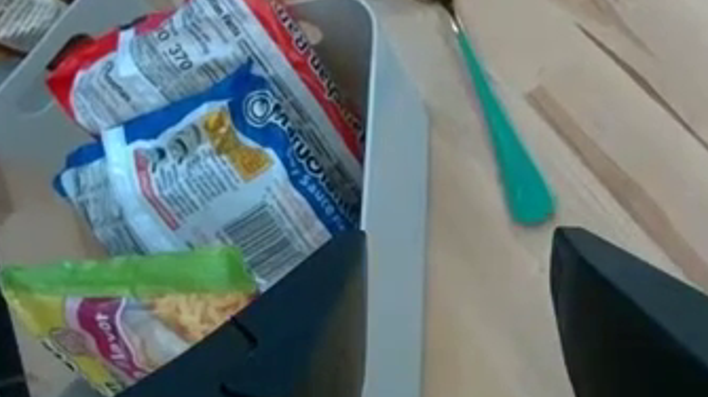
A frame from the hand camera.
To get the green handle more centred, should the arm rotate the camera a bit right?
Yes

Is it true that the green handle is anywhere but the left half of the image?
Yes

